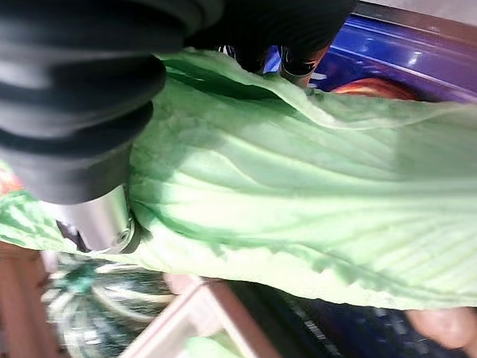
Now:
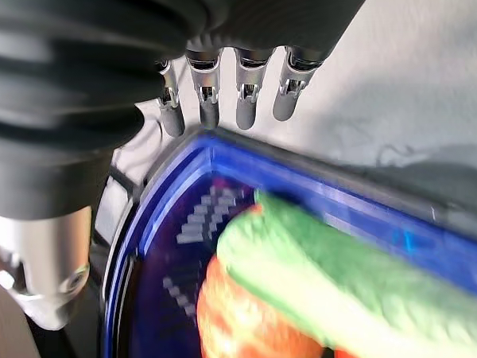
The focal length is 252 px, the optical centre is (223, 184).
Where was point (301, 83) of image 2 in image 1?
moved
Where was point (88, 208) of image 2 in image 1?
on the gripper
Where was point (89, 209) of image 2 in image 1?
on the gripper
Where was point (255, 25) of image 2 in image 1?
on the gripper
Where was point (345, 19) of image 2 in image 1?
on the gripper
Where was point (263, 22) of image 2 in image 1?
on the gripper
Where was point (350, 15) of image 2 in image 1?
on the gripper
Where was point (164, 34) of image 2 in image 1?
on the gripper
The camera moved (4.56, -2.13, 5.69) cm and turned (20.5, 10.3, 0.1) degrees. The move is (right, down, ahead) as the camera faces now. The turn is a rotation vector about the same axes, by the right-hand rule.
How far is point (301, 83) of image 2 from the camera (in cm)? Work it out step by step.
In image 1: it moved, so can't triangulate
Depth by eye: about 14.2 cm
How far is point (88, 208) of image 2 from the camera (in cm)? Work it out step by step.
In image 1: it moves with the camera, so can't triangulate
Depth by eye: about 5.9 cm
